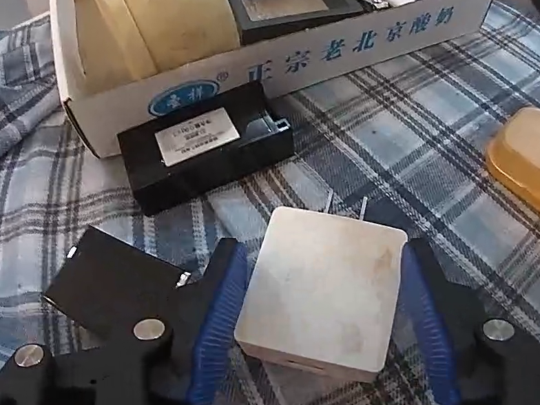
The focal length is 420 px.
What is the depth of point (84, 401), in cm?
6.0
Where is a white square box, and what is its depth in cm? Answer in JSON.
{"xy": [325, 295], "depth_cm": 11.8}
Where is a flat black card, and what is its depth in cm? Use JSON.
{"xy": [111, 281], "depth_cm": 10.8}
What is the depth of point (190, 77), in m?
0.163
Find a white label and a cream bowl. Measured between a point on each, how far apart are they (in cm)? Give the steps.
White label: pixel (203, 143), depth ≈ 15.9 cm
Cream bowl: pixel (167, 5), depth ≈ 14.8 cm
Difference across the image ≈ 5.4 cm
Depth difference = 15.9 − 14.8 = 1.1 cm
Total distance = √(difference across the image² + depth difference²) = √(5.4² + 1.1²) = 5.5 cm
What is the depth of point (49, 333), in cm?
11.8
